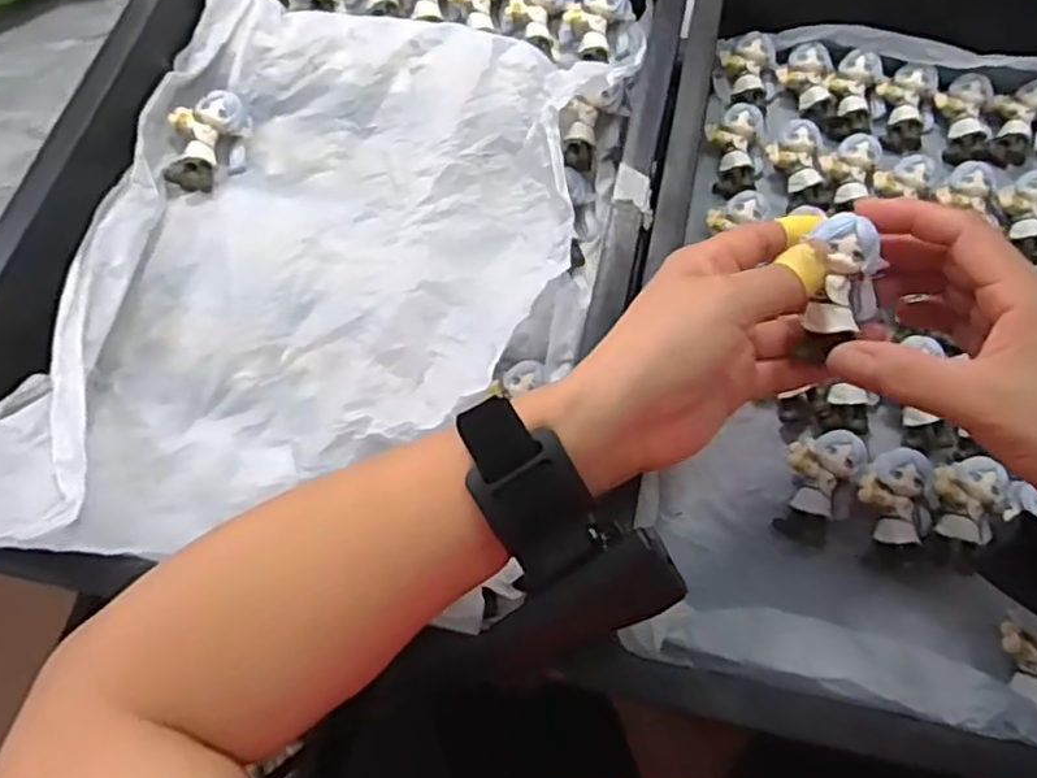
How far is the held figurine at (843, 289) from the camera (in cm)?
33.0
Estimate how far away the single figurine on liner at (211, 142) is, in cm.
46.8
